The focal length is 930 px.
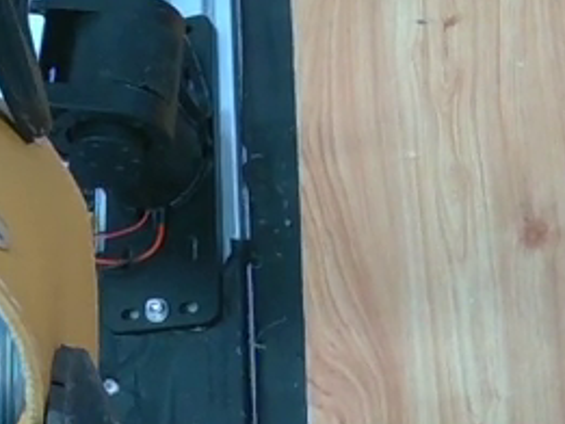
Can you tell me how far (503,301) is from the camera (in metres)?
0.485

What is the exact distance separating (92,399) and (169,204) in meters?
0.427

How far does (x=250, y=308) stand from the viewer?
525 mm

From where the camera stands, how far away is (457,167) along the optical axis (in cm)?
51.7

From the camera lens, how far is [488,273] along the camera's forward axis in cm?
49.2

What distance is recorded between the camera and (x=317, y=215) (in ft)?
1.728

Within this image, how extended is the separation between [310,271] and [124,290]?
106 millimetres

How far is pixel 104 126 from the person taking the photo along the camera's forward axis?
1.421 feet

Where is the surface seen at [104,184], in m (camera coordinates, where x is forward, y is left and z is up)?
(0.475, 0.092, 0.014)

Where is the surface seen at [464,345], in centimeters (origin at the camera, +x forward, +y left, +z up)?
(48.2, -8.5, -6.5)

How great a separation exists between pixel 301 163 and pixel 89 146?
0.146 metres

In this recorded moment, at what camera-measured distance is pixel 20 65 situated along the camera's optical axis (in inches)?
6.18

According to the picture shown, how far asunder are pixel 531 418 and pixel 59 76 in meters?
0.271

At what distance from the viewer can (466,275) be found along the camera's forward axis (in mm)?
495

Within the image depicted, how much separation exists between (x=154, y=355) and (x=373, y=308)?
12.1 centimetres

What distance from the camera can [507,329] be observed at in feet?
1.572

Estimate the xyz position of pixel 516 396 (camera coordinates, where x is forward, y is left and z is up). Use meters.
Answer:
(0.467, -0.105, -0.087)
